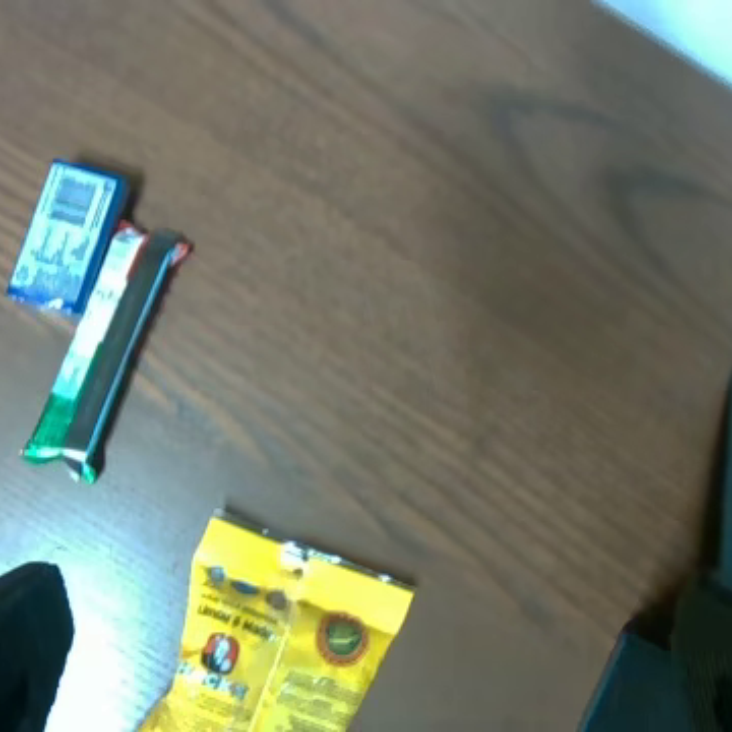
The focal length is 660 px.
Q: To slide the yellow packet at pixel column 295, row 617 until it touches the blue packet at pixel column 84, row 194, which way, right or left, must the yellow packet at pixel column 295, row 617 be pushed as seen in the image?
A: Left
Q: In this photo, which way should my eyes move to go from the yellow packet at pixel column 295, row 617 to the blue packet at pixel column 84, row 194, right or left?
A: Left
